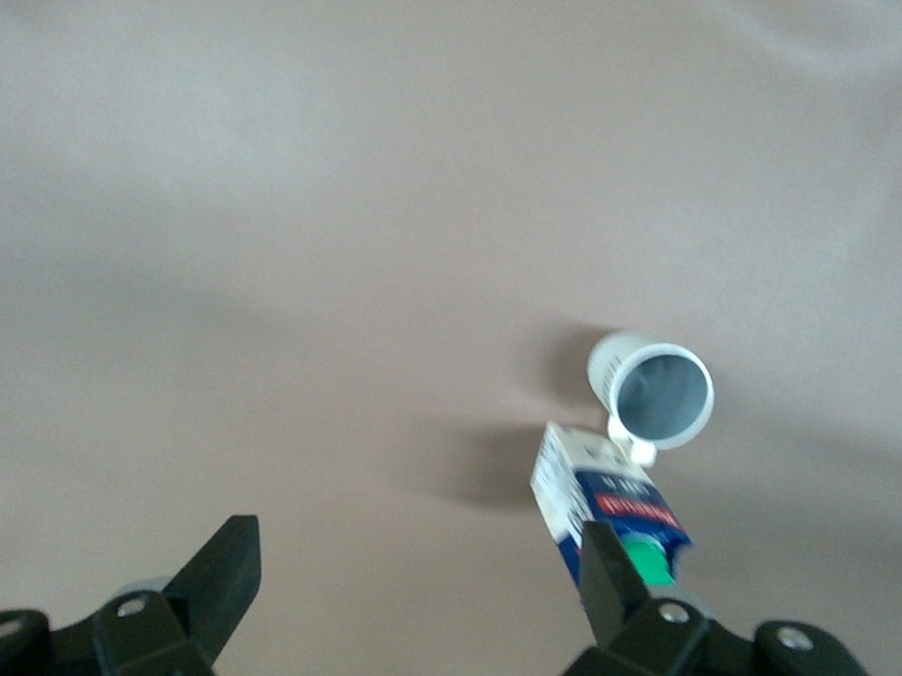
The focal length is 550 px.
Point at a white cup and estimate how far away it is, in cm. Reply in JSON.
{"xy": [653, 386], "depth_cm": 52.0}
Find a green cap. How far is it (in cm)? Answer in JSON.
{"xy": [646, 552], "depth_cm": 36.0}
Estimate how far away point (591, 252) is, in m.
0.51
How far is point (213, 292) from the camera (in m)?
0.52
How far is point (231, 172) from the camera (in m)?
0.50
